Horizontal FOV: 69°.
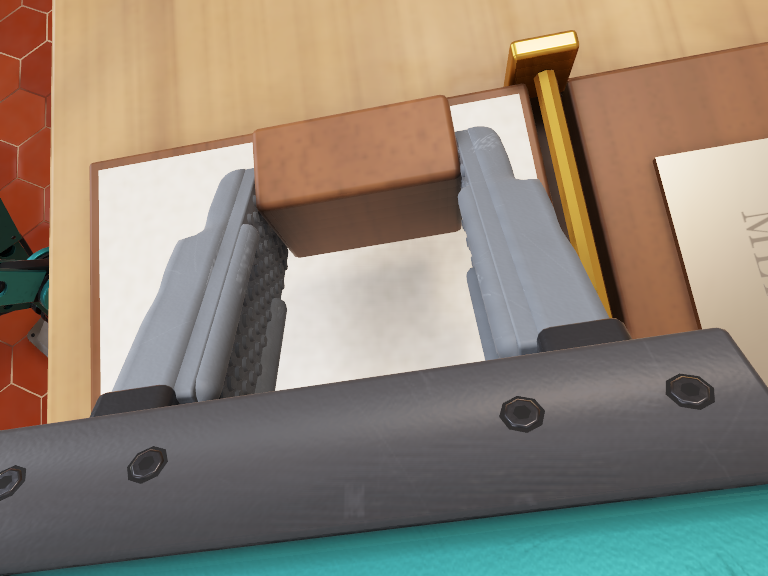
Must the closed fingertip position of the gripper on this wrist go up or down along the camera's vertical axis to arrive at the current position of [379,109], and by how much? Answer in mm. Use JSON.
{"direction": "up", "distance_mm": 19}

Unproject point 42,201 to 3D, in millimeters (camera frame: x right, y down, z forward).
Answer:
(-775, -196, 1278)

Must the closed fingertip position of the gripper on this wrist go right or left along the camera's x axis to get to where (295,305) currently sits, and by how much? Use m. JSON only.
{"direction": "left", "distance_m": 0.026}

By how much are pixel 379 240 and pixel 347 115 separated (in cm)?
3.7

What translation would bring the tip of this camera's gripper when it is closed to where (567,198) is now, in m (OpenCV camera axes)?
(0.068, -0.006, 0.041)

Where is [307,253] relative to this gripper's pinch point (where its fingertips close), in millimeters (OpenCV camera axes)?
(-17, 15, 11)

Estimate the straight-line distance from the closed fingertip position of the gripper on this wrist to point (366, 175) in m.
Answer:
0.02

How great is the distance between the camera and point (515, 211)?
107 millimetres

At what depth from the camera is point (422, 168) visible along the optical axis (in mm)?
131

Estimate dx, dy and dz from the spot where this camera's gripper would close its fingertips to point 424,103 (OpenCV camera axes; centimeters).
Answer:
(1.5, -2.0, -1.5)

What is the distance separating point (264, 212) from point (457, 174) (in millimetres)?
47

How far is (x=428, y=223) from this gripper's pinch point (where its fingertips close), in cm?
1.9

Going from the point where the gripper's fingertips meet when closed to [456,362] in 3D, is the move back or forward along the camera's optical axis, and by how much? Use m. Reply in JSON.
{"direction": "forward", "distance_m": 0.037}

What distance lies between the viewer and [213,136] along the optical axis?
0.25 metres

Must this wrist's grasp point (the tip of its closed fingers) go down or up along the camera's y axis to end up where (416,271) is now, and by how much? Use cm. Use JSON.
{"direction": "down", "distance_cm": 1.9}

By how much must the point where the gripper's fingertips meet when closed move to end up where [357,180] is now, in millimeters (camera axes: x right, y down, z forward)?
(-1, 0, -19)

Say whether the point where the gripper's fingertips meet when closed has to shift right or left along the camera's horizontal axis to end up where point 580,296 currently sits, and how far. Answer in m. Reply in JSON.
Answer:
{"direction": "right", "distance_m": 0.035}

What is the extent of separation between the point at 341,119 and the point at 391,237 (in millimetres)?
36

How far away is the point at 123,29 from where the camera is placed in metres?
0.27

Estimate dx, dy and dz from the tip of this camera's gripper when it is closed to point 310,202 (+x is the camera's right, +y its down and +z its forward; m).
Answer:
(-0.012, 0.005, -0.018)
